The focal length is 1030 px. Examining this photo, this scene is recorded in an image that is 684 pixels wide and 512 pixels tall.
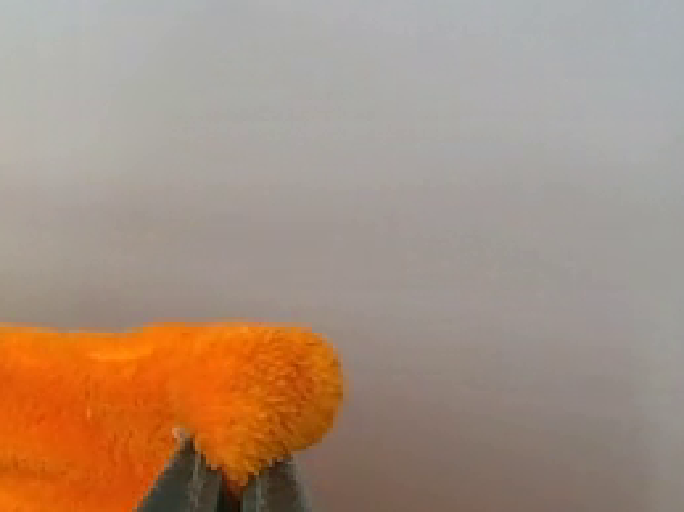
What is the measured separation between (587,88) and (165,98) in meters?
0.137

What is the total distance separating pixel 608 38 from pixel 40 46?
0.605 ft

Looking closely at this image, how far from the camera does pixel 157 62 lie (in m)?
0.319

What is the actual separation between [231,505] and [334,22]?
188 mm

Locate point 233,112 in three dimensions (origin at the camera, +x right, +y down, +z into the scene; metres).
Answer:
(-0.034, -0.044, 0.321)

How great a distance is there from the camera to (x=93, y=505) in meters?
0.167

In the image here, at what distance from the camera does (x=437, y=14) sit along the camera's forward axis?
261 mm

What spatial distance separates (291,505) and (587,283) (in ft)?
0.707

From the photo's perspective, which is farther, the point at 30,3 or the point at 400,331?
the point at 400,331

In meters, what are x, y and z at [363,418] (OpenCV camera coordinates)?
(0.008, 0.068, 0.427)

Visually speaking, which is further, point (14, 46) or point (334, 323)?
point (334, 323)

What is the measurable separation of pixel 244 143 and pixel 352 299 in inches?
2.87

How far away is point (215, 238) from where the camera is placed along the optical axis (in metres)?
0.376

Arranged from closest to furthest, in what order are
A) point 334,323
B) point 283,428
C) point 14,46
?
point 283,428 → point 14,46 → point 334,323

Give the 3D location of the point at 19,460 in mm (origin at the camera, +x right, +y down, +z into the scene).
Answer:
(-57, 36, 175)

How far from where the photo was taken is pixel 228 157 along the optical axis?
33.8 centimetres

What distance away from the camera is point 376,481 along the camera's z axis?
463mm

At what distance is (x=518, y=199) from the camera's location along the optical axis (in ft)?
0.975

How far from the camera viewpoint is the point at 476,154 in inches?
11.49

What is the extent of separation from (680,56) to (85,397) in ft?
0.515

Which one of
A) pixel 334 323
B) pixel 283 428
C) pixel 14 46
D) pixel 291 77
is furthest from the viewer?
pixel 334 323

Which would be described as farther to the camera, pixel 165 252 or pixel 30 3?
pixel 165 252

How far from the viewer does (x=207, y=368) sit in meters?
0.139
